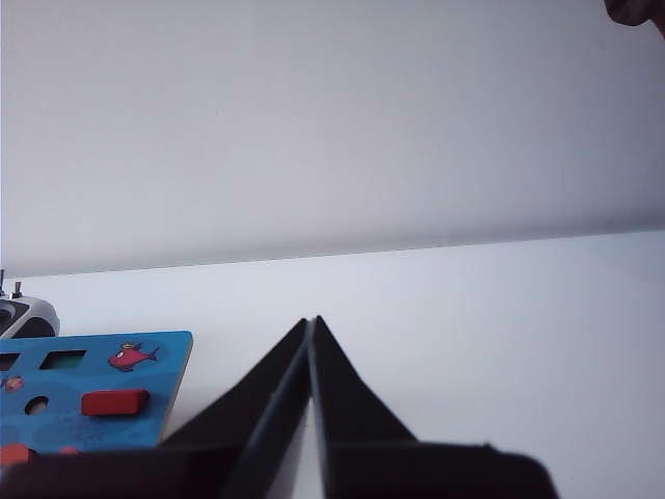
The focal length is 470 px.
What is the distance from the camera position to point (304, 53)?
524 millimetres

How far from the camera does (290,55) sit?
525 mm

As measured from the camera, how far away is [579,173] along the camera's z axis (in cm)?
56.6

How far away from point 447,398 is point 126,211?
463 millimetres

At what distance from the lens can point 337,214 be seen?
23.44 inches

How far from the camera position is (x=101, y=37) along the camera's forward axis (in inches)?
20.79

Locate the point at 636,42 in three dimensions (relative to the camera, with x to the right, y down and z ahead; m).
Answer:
(0.321, -0.222, 0.509)

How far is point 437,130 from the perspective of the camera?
55.2cm

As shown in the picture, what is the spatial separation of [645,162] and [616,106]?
79 millimetres

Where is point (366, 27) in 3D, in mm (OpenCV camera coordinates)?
(30, -238, 512)

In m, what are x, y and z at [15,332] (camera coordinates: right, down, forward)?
(-0.244, 0.064, 0.358)

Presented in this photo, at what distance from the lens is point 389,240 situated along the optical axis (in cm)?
60.6

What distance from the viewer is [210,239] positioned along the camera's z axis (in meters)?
0.615

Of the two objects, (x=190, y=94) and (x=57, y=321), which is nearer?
(x=57, y=321)

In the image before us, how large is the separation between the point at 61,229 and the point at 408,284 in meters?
0.455

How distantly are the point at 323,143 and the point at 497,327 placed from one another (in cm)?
28.9

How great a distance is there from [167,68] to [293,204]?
20.9 cm

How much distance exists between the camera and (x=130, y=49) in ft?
1.742

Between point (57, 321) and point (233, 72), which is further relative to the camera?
point (233, 72)

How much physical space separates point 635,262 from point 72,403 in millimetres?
525
